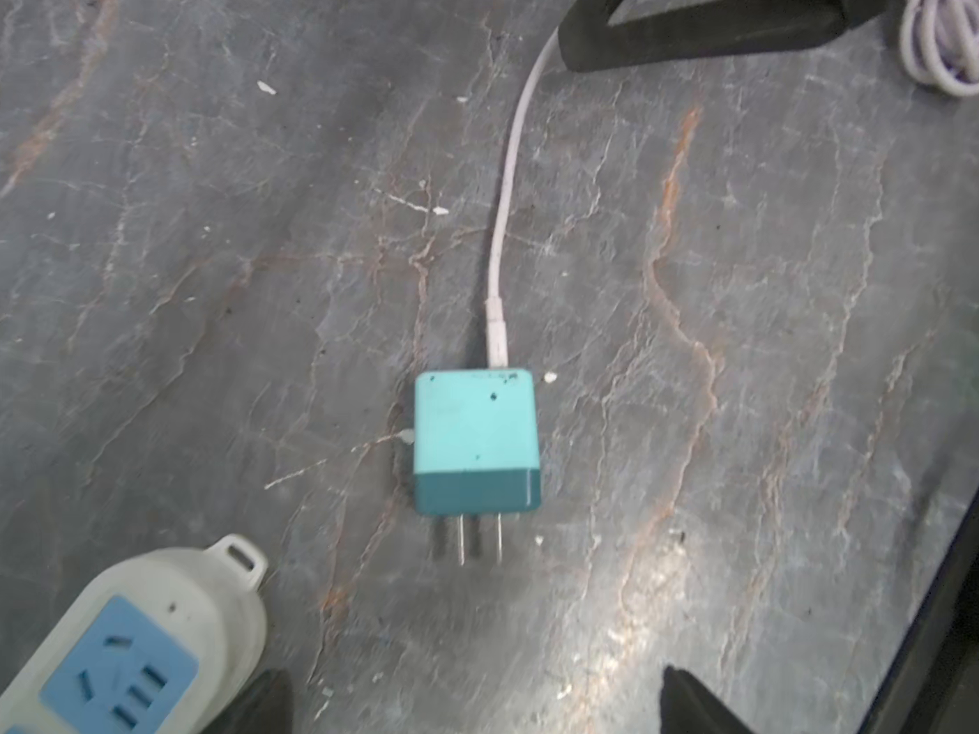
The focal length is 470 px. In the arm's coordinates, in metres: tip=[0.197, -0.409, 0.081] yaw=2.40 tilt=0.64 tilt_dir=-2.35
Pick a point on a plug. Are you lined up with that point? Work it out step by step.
Plug: pixel (475, 439)
Spot straight below the gripper: (467, 613)
Error right in the image ≈ 0.002 m
Error up in the image ≈ 0.055 m
Image right, in the arm's axes = (cos(yaw), sin(yaw)) = (cos(2.40), sin(2.40)) = (-0.737, 0.675)
Image up, in the arm's axes = (-sin(yaw), cos(yaw)) = (-0.675, -0.737)
Move = error right × image right + error up × image up = 0.002 × (-0.737, 0.675) + 0.055 × (-0.675, -0.737) = (-0.039, -0.039) m
Goal = tip + move = (0.197, -0.409) + (-0.039, -0.039) = (0.158, -0.448) m
Distance to move = √((-0.039)² + (-0.039)²) = 0.055 m
Lined up (within 0.02 m)? 0.055 ≥ 0.02, so no
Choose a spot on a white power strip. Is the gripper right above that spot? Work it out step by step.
White power strip: pixel (102, 693)
Spot straight below the gripper: (467, 613)
Error right in the image ≈ -0.106 m
Error up in the image ≈ -0.014 m
Image right, in the arm's axes = (cos(yaw), sin(yaw)) = (cos(2.40), sin(2.40)) = (-0.737, 0.675)
Image up, in the arm's axes = (-sin(yaw), cos(yaw)) = (-0.675, -0.737)
Move = error right × image right + error up × image up = -0.106 × (-0.737, 0.675) + (-0.014) × (-0.675, -0.737) = (0.088, -0.061) m
Goal = tip + move = (0.197, -0.409) + (0.088, -0.061) = (0.285, -0.470) m
Distance to move = √(0.088² + (-0.061)²) = 0.107 m
Lined up (within 0.02 m)? 0.107 ≥ 0.02, so no
